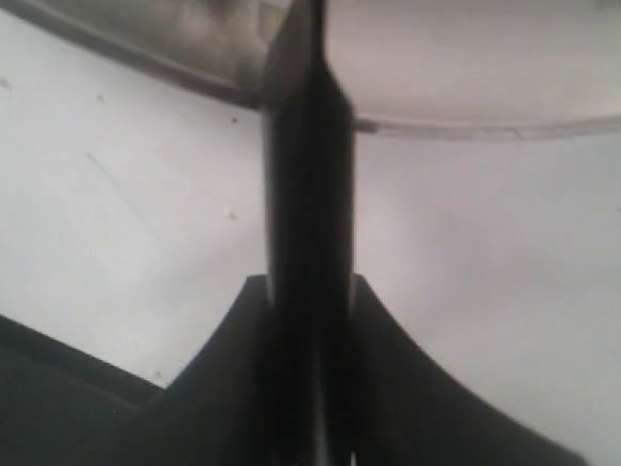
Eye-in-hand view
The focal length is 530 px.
1. From where this photo was taken, how far away is the surface at 231,120? A rough figure will do.
Around 12 centimeters.
2. Tell me: the surface at 612,12 or the surface at 1,267, which is nearer the camera?
The surface at 612,12.
3. Depth reading at the surface at 202,106? A rough figure will do.
Around 12 centimeters.
4. What's the camera's distance to the surface at 532,185? A rough figure will do.
Around 14 centimeters.
5. Give me the difference in range between the surface at 103,372 and the surface at 543,23, the first being farther. A rough figure will do.
Around 8 centimeters.
6. Measure the straight-line distance from the surface at 231,120 to the surface at 612,12. A rough figure will do.
Around 8 centimeters.
